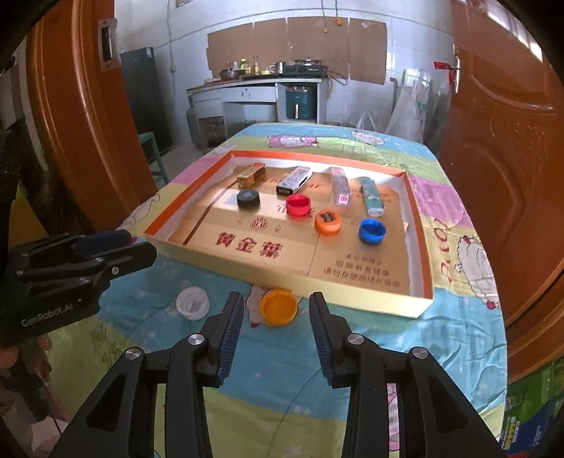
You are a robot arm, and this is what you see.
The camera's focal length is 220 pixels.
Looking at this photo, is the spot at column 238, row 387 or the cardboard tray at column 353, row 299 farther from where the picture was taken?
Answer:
The cardboard tray at column 353, row 299
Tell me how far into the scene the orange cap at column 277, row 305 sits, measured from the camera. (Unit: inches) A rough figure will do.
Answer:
7 inches
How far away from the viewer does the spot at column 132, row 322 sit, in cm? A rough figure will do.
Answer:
17 centimetres
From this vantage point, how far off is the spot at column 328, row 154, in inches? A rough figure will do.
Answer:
16 inches
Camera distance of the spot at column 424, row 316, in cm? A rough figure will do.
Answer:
16 centimetres
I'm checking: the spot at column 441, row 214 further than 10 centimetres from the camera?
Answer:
Yes
